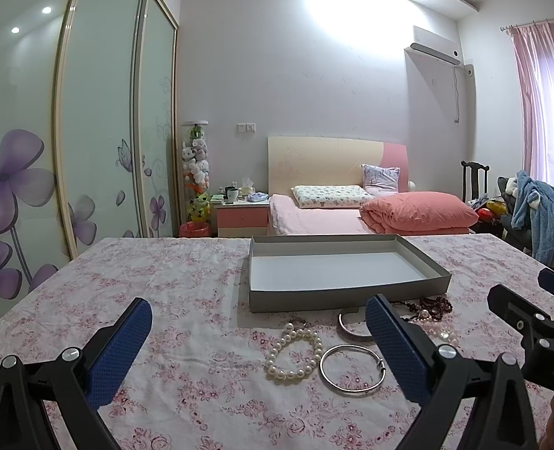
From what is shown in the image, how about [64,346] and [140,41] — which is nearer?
[64,346]

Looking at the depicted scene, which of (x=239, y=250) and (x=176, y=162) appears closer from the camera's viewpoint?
(x=239, y=250)

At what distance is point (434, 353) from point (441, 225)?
157.8cm

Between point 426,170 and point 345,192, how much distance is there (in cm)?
126.6

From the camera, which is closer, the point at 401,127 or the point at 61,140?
the point at 61,140

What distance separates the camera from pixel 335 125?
7.834 ft

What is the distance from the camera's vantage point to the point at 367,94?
91.33 inches

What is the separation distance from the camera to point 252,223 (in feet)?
7.237

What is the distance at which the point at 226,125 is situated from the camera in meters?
2.287

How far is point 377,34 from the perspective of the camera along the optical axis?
6.957 ft

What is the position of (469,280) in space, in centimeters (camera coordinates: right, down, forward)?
(37.9, 10.7, 39.1)

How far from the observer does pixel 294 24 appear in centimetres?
204.5

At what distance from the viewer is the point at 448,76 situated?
7.580ft

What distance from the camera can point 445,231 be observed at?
53.19 inches

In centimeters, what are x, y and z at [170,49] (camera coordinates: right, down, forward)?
(-97.1, -165.8, 185.4)

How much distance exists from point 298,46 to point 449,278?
2.571 meters

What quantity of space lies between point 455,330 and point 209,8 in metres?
3.020

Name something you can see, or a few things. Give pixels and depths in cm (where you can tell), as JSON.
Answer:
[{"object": "thin silver bangle", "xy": [352, 369]}, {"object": "white pearl bracelet", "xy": [294, 355]}, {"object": "shallow grey box", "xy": [343, 296], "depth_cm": 33.4}]
